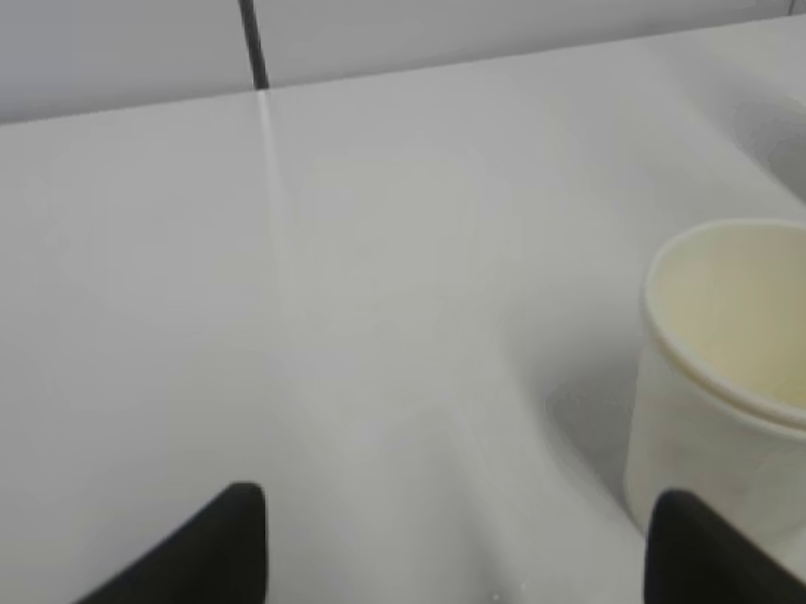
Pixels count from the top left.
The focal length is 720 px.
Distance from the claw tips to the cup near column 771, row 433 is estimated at 3.3in.
